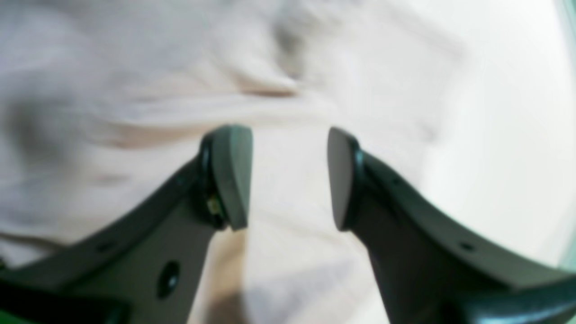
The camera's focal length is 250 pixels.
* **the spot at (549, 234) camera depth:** 360 millimeters
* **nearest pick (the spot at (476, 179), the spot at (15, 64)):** the spot at (15, 64)
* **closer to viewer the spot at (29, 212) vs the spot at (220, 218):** the spot at (220, 218)
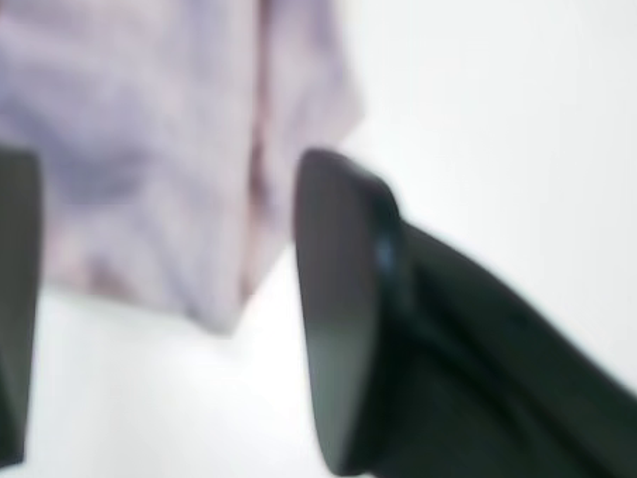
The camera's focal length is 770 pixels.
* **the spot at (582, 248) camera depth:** 213 millimeters
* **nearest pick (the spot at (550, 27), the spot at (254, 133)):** the spot at (254, 133)
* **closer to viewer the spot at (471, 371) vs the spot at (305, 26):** the spot at (471, 371)
